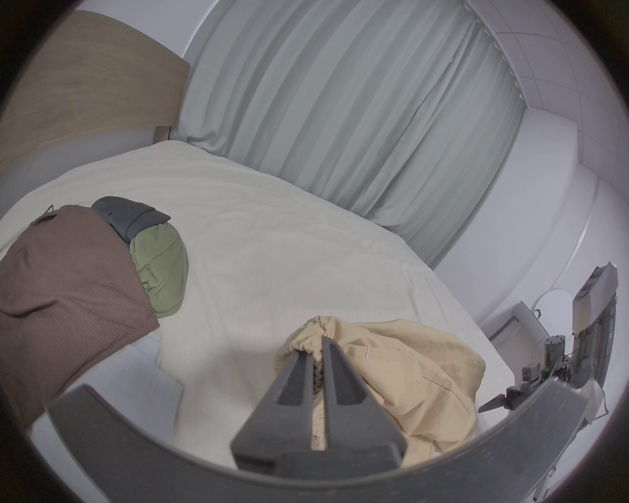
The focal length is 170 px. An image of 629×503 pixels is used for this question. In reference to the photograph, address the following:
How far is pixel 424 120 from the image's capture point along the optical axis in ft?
2.888

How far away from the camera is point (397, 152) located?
3.376 feet

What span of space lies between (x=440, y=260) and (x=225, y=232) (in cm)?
221.9

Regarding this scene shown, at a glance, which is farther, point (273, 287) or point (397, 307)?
point (397, 307)

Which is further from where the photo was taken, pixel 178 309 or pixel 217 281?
pixel 217 281

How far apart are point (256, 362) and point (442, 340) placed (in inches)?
11.32

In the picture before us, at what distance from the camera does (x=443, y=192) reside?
50.16 inches

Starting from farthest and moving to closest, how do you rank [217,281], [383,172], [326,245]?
1. [383,172]
2. [326,245]
3. [217,281]

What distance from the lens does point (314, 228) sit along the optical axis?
61.2 centimetres

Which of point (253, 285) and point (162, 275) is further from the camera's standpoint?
point (253, 285)

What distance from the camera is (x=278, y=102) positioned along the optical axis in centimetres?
77.6

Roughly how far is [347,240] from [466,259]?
1.784 meters

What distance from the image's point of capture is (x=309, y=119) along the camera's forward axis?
0.875 meters

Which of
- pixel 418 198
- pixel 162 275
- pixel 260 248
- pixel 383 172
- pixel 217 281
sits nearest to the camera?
pixel 162 275

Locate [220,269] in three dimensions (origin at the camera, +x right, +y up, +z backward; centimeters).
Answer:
(-16.1, -3.0, -26.6)

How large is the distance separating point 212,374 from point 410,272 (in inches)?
33.51

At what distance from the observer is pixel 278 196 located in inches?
28.40

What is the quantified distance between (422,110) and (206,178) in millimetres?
1403

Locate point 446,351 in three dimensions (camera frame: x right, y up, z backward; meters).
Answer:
(0.232, -0.175, -0.225)

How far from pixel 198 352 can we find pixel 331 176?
1.171m

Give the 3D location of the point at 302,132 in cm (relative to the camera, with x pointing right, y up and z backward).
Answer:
(-7.4, 74.3, -91.7)

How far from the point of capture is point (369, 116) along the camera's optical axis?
0.887 metres

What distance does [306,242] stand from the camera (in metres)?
0.489
